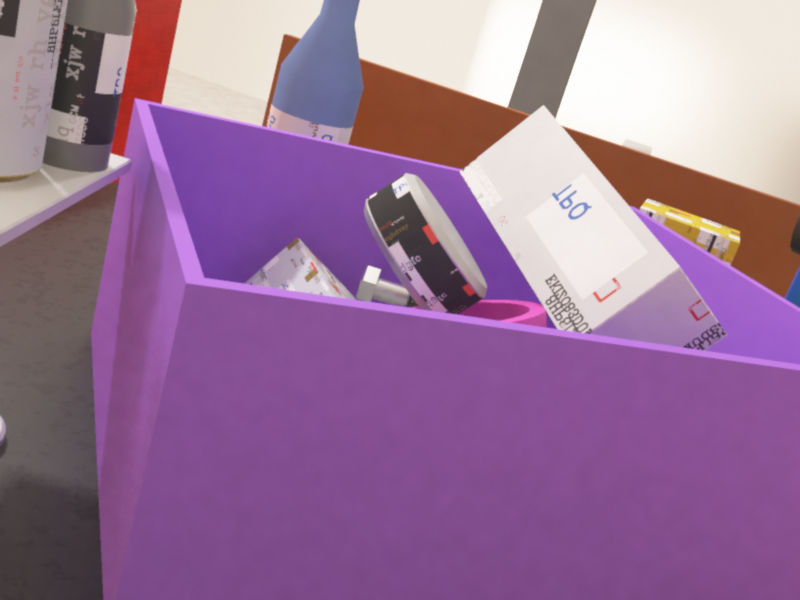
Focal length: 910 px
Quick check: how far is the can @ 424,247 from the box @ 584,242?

0.100 m.

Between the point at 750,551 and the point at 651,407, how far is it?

0.133 m.

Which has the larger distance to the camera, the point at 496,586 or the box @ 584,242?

The box @ 584,242.

